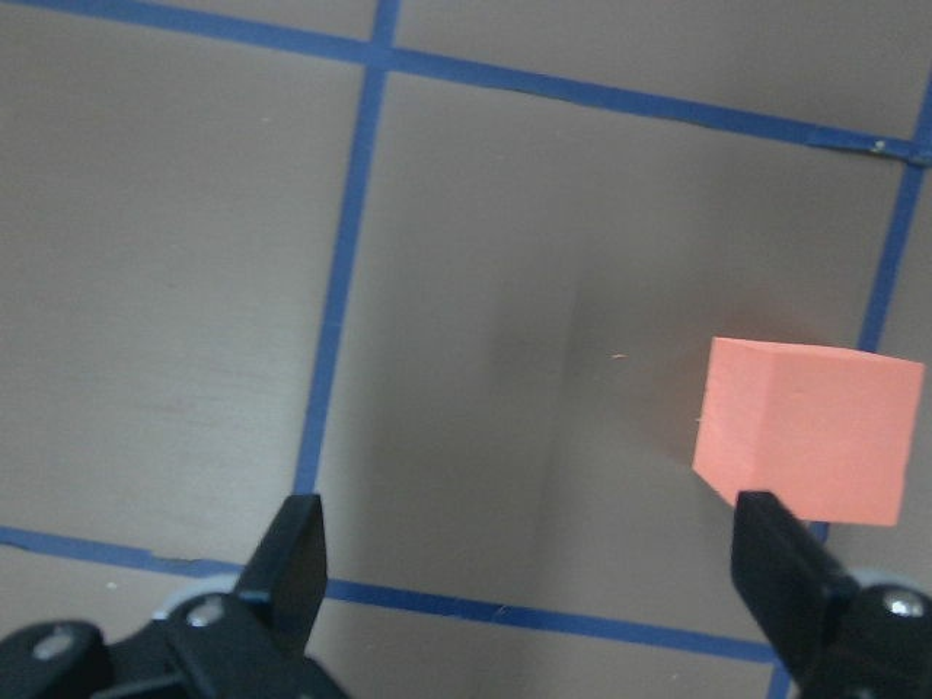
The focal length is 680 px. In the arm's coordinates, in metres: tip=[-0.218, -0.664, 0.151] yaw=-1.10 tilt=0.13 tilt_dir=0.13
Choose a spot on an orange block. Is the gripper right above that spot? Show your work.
Orange block: at (807, 430)
Where the gripper would land: (496, 405)
Gap right in the image ~ 0.114 m
Gap up in the image ~ -0.002 m
Image right, in the arm's axes = (cos(yaw), sin(yaw)) = (cos(-1.10), sin(-1.10)) = (0.454, -0.891)
Image up, in the arm's axes = (-sin(yaw), cos(yaw)) = (0.891, 0.454)
Move = gap right * image right + gap up * image up = 0.114 * (0.454, -0.891) + (-0.002) * (0.891, 0.454) = (0.050, -0.102) m
New position = tip + move = (-0.218, -0.664) + (0.050, -0.102) = (-0.168, -0.766) m
Distance to move = sqrt(0.050**2 + (-0.102)**2) = 0.114 m
Lined up (within 0.02 m)? 0.114 >= 0.02, so no
